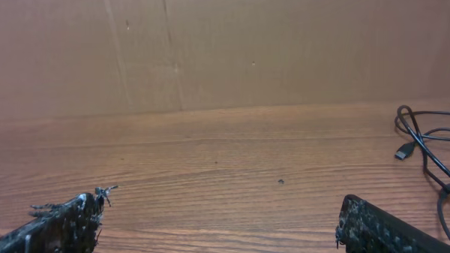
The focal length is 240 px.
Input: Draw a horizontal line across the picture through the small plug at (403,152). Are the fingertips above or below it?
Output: below
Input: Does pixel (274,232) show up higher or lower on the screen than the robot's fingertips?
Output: lower
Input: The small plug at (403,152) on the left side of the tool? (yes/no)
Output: no
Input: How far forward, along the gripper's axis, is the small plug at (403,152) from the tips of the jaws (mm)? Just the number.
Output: 268
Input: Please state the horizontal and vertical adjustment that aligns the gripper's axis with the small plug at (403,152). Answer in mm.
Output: right: 297, then down: 149
